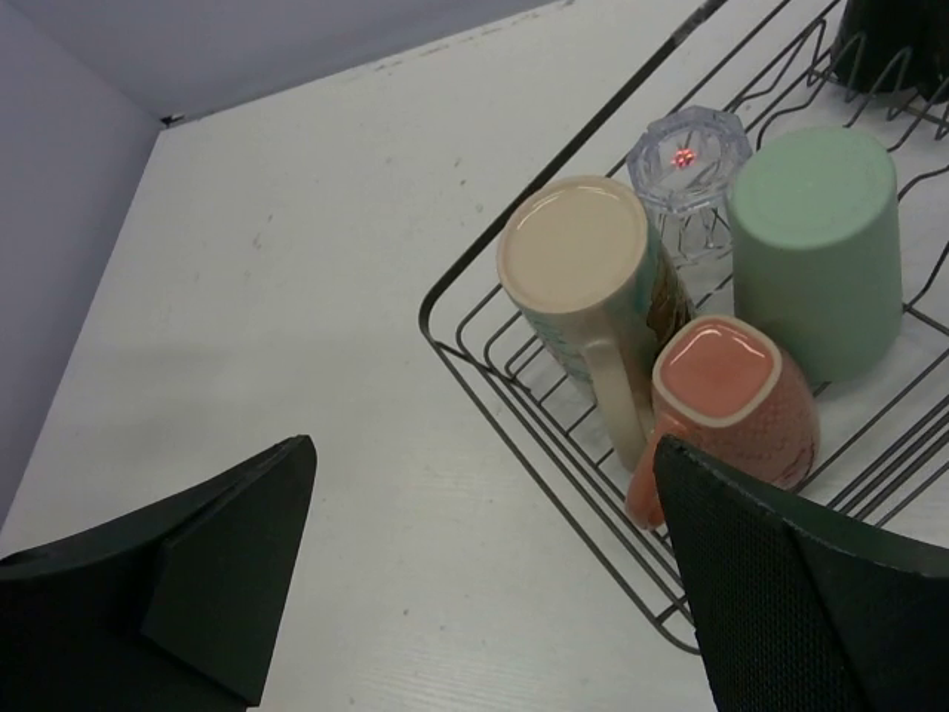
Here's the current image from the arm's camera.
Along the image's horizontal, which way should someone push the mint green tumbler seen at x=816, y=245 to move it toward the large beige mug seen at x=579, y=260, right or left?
left

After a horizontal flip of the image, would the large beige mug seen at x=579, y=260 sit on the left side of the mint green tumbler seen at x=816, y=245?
no

